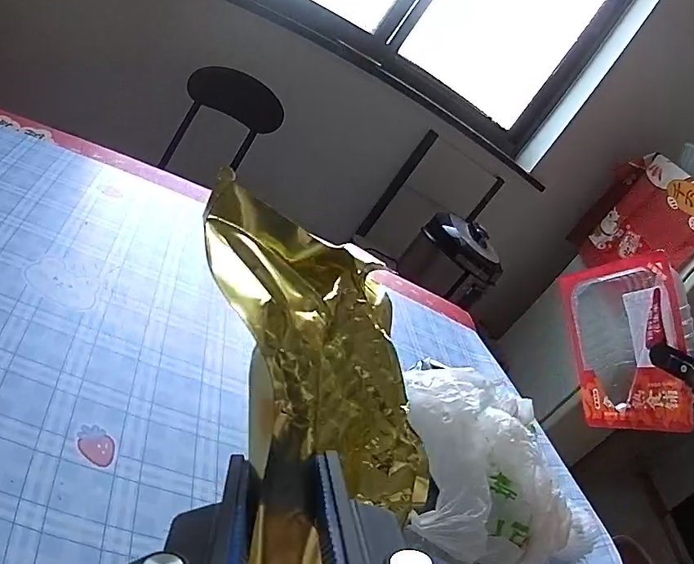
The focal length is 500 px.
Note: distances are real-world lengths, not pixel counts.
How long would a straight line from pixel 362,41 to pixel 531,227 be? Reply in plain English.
Taking depth into account, pixel 362,41 and pixel 531,227 are 0.95 meters apart.
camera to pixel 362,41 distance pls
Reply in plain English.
The distance from the camera to pixel 362,41 is 1.40 meters.
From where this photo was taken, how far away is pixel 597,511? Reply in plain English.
Along the camera's viewing axis, pixel 597,511 is 2.18 meters out.
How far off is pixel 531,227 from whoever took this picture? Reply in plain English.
From where the picture was taken, pixel 531,227 is about 1.87 meters away.
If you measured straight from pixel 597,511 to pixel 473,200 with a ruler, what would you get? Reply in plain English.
The real-world distance between pixel 597,511 and pixel 473,200 is approximately 1.73 meters.
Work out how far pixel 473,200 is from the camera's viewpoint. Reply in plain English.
Pixel 473,200 is at a depth of 1.74 meters.
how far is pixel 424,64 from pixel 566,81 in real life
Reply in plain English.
Going straight from pixel 566,81 to pixel 424,64 covers 0.59 meters.
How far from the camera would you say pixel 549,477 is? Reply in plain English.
The camera's distance to pixel 549,477 comes out to 0.34 meters.
